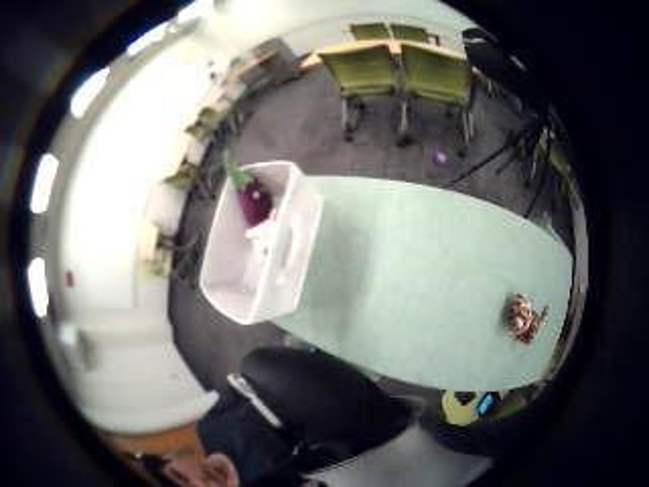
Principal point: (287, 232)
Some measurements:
Please report the distance between the lens and the point at <430, 244>.
26.7 centimeters

Report the depth value at the point at <303, 138>.
156.0 centimeters

Which one is closer up, the point at <392, 297> or the point at <394, 163>?
the point at <392, 297>

Is the point at <331, 132> less than 80 centimeters from the camera?
nope

I want the depth gap: how far behind the point at <394, 157> is the point at <323, 153>?
36.0 centimeters

Say how far the point at <394, 157> is from the point at <331, 132>.
68.3 centimeters

Based on this photo, what's the distance between the point at <323, 153> and the point at <394, 163>?
65.4 centimeters

what's the real distance the point at <303, 138> to the point at <392, 297>
173.2 centimeters

